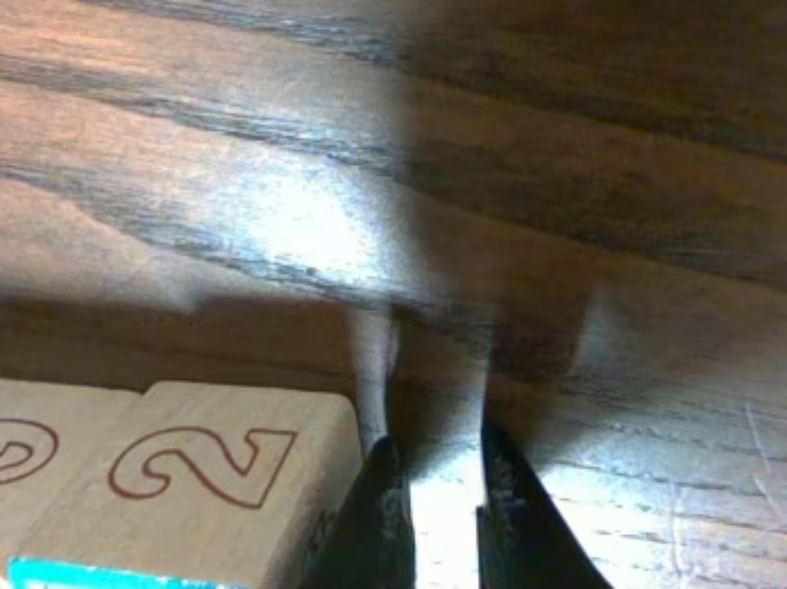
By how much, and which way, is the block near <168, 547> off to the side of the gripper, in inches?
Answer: left: 1.0 inches
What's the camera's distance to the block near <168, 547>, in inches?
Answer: 2.9 inches
